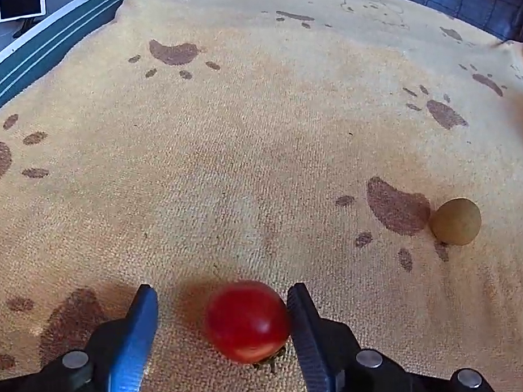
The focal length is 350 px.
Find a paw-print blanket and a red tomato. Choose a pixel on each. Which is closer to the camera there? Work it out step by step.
Paw-print blanket: at (277, 127), depth ≈ 21.1 cm
Red tomato: at (245, 316), depth ≈ 10.6 cm
Depths: 10.6 < 21.1
Answer: red tomato
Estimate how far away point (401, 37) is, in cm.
34.5
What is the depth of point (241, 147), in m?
0.196
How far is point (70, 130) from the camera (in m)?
0.190
